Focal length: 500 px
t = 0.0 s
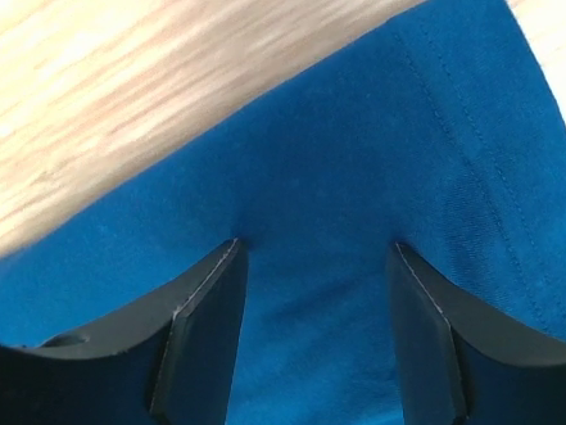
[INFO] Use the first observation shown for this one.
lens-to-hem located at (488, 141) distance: 13.2 centimetres
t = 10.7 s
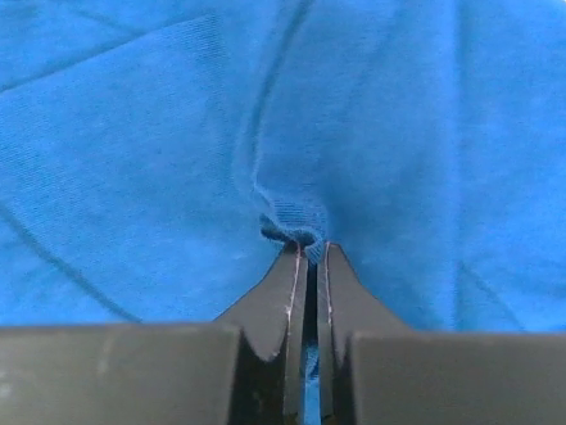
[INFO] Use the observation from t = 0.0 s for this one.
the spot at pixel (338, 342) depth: 16.1 centimetres
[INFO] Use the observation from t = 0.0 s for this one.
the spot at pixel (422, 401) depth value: 9.5 centimetres
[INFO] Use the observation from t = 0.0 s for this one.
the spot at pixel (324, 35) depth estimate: 13.7 centimetres
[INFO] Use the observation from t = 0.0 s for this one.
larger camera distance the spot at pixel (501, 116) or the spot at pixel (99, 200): The spot at pixel (99, 200)
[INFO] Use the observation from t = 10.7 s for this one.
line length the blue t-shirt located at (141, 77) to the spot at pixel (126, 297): 6.5 centimetres
